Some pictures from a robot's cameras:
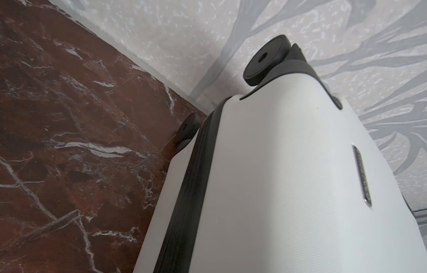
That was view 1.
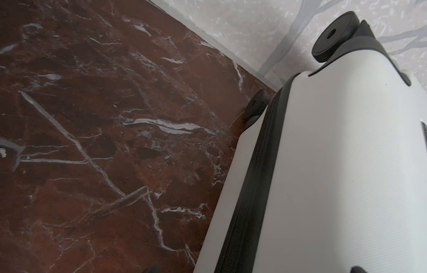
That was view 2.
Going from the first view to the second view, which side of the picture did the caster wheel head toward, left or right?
Right.
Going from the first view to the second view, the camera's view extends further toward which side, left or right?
Left.
